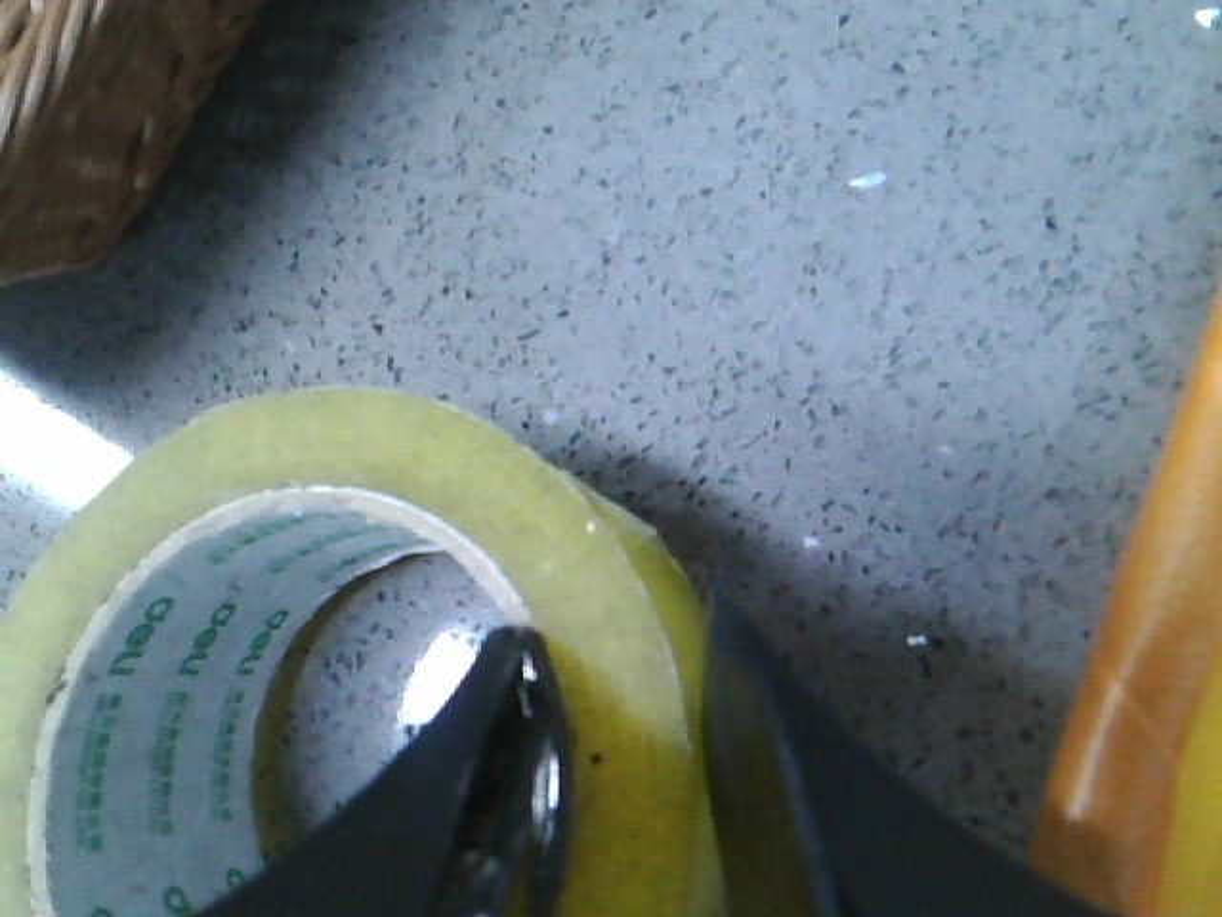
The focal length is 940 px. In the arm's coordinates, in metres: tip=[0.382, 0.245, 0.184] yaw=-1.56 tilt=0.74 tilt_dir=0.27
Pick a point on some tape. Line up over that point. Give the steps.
Tape: pixel (163, 612)
Where the gripper would land: (629, 694)
Gap right in the picture ~ -0.067 m
Gap up in the picture ~ 0.015 m
Picture right, in the arm's axes = (cos(yaw), sin(yaw)) = (cos(-1.56), sin(-1.56)) = (0.011, -1.000)
Picture up, in the arm's axes = (-sin(yaw), cos(yaw)) = (1.000, 0.011)
Move = gap right * picture right + gap up * picture up = -0.067 * (0.011, -1.000) + 0.015 * (1.000, 0.011) = (0.014, 0.067) m
New position = tip + move = (0.382, 0.245) + (0.014, 0.067) = (0.396, 0.312) m
Length of the move = sqrt(0.014**2 + 0.067**2) = 0.068 m
Already lined up (within 0.02 m)? 0.068 >= 0.02, so no
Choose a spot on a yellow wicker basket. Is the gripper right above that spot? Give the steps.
Yellow wicker basket: pixel (104, 77)
Where the gripper would land: (629, 694)
Gap right in the picture ~ -0.101 m
Gap up in the picture ~ 0.119 m
Picture right, in the arm's axes = (cos(yaw), sin(yaw)) = (cos(-1.56), sin(-1.56)) = (0.011, -1.000)
Picture up, in the arm's axes = (-sin(yaw), cos(yaw)) = (1.000, 0.011)
Move = gap right * picture right + gap up * picture up = -0.101 * (0.011, -1.000) + 0.119 * (1.000, 0.011) = (0.118, 0.102) m
New position = tip + move = (0.382, 0.245) + (0.118, 0.102) = (0.500, 0.347) m
Length of the move = sqrt(0.118**2 + 0.102**2) = 0.156 m
Lined up (within 0.02 m)? 0.156 >= 0.02, so no
